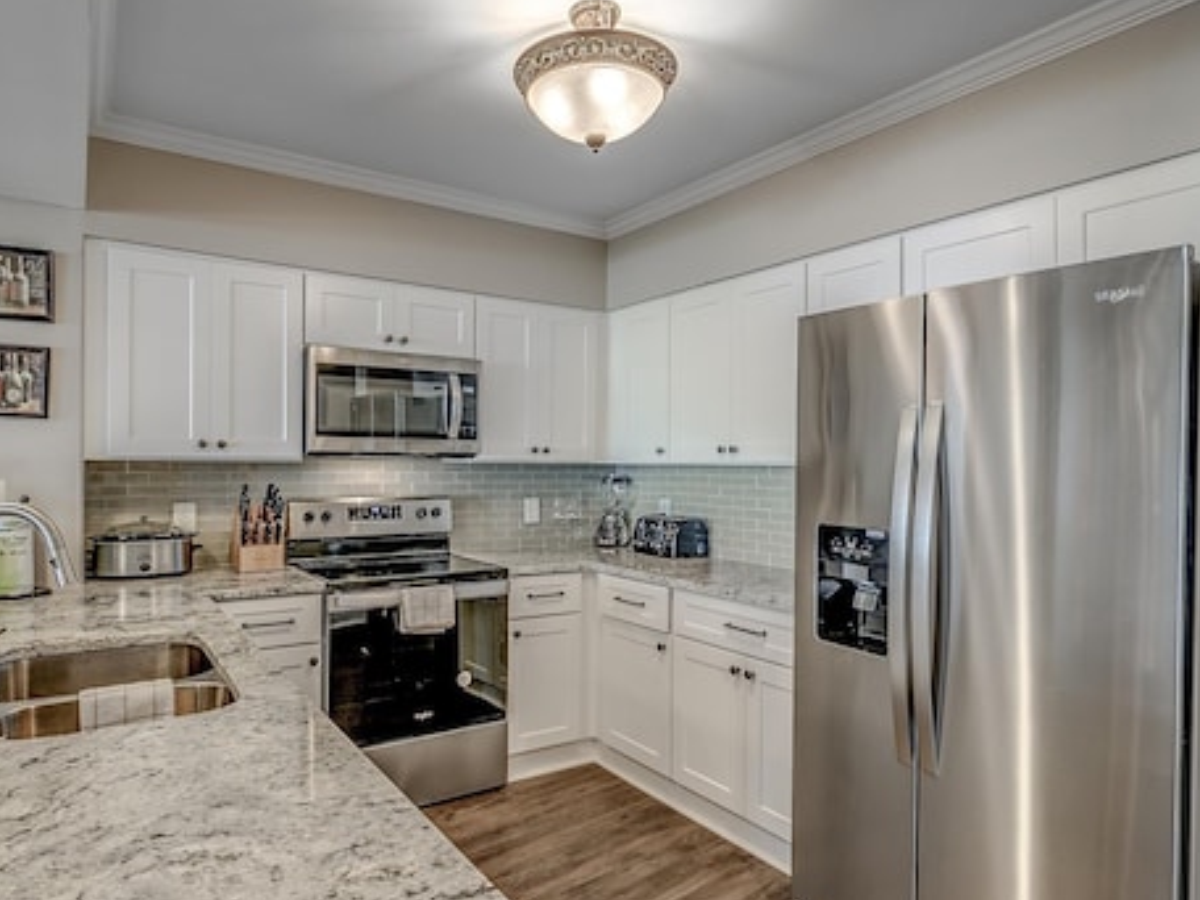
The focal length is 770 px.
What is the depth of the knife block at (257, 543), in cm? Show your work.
Edge pixels: (258, 505), (258, 572)
Actual size: about 26.5 cm
Size in the image = 572 - 505 = 67 px
Distance from the camera = focal length * actual size / size in the image = 770 * 26.5 / 67 = 304.6 cm
